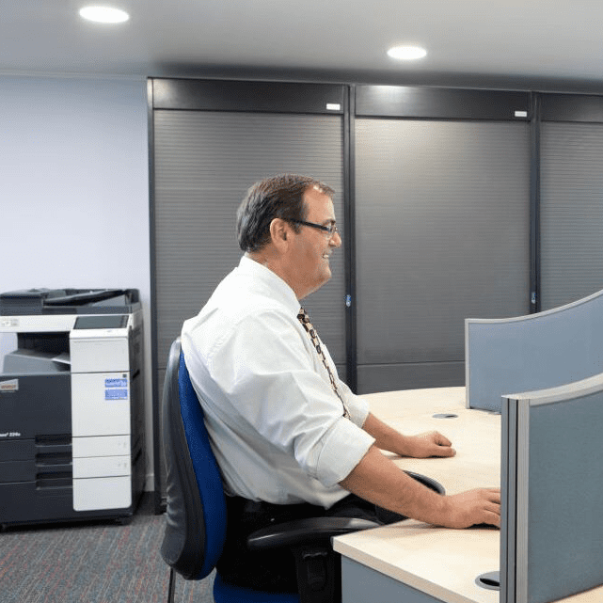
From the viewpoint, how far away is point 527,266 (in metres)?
4.06

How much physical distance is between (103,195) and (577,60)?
2.49 m

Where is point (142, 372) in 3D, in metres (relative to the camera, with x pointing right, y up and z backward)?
(-0.84, -0.37, -4.11)

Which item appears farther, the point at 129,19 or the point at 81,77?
the point at 81,77

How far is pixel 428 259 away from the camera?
395 centimetres

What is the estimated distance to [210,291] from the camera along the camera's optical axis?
3.77 m

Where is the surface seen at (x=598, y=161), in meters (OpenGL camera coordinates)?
(1.58, 0.74, -4.14)

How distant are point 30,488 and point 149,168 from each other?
1.56 meters

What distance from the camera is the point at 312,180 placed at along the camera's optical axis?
5.47 feet

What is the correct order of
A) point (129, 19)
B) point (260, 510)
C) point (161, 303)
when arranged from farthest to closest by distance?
point (161, 303), point (129, 19), point (260, 510)

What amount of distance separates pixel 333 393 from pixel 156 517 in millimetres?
2586

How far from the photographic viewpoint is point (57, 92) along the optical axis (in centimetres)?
408

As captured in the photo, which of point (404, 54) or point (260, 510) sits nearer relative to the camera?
point (260, 510)

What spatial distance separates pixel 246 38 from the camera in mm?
3381

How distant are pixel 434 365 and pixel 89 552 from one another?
187 cm

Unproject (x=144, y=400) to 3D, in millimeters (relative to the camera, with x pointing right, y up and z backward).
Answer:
(-840, -528, -4164)

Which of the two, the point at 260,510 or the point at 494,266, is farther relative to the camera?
the point at 494,266

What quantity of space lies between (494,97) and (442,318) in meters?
1.16

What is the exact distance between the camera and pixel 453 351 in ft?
13.1

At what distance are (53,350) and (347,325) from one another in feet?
4.71

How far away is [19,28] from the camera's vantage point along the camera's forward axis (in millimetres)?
3240

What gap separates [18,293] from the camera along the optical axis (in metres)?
3.52

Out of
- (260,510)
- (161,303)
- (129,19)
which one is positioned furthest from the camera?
(161,303)
